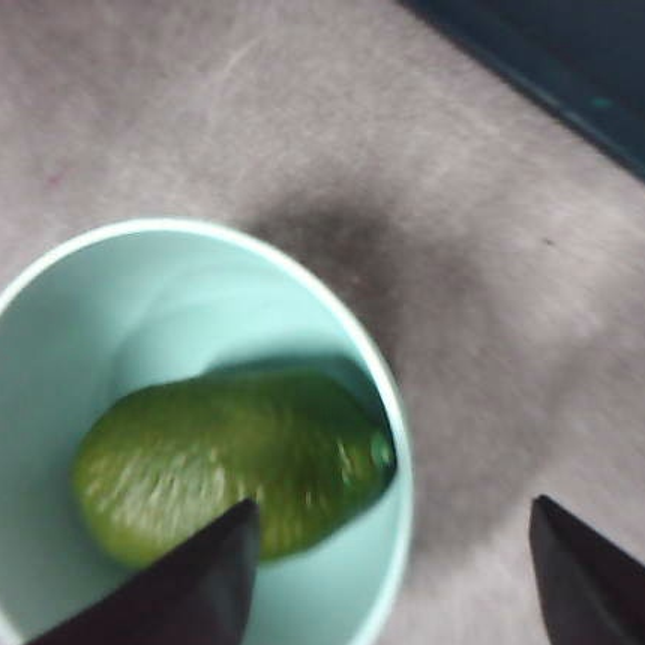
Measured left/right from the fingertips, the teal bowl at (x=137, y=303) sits 72mm left.
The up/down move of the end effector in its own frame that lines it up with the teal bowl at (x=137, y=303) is 18mm up.
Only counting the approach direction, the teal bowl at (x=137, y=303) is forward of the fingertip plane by 78mm.
